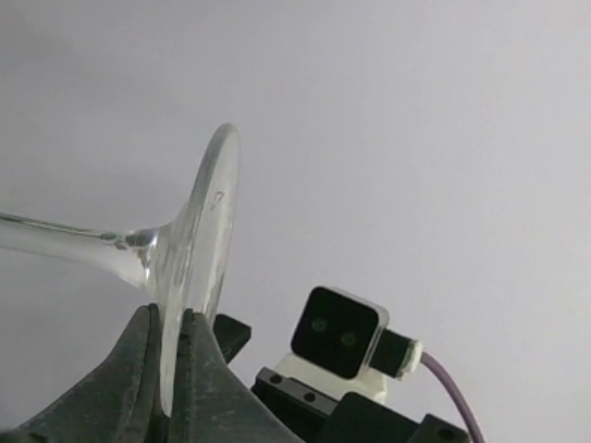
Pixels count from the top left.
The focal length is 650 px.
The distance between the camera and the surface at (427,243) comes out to 69.5 centimeters.
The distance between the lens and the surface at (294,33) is 60.5 centimeters.
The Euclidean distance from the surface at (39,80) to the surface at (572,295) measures 59.7 centimeters.
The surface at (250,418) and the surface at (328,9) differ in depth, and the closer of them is the surface at (250,418).
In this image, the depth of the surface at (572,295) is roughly 73.6 centimeters.
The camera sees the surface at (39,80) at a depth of 60.0 centimeters.
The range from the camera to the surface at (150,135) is 62.3 centimeters.
